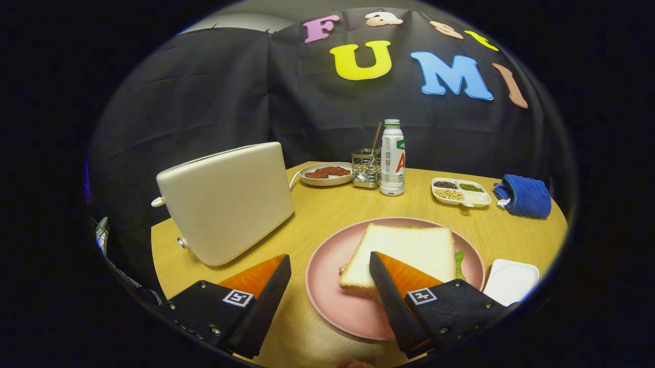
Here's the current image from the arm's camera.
Q: Estimate the distance between the camera and the top bread slice at (404, 253). Answer in centimeters.
A: About 14.6 cm
Q: Estimate the distance between the camera and the greens at (459, 260). Answer in centimeters.
A: About 13.1 cm
Q: Estimate the distance between the camera and the spot at (388, 214). Answer in centimeters.
A: About 30.1 cm
Q: Estimate the distance between the camera and the spot at (415, 224). Answer in centimeters.
A: About 21.4 cm
